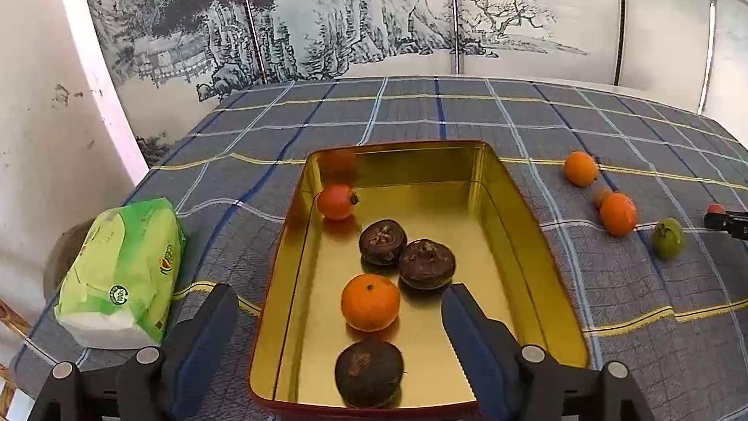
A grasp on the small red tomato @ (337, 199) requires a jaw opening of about 3.2 centimeters.
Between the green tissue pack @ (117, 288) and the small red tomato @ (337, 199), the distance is 20.1 centimeters.
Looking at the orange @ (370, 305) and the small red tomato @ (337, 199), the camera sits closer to the orange.
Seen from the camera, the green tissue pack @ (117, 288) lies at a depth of 20.2 centimeters.
